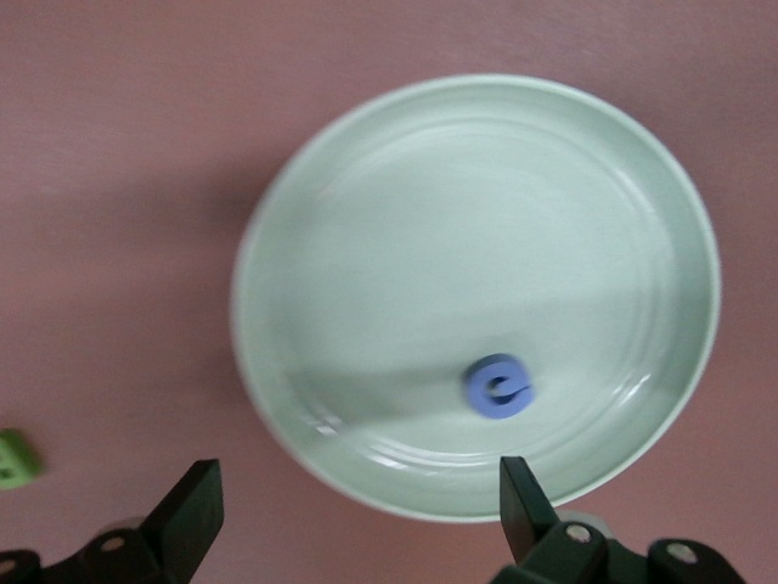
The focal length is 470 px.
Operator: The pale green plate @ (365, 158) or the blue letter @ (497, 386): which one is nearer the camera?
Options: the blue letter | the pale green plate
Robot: the pale green plate
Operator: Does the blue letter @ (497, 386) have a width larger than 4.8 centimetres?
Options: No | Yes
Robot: No
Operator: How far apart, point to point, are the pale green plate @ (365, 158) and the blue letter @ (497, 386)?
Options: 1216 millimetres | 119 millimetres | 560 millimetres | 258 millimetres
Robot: 119 millimetres
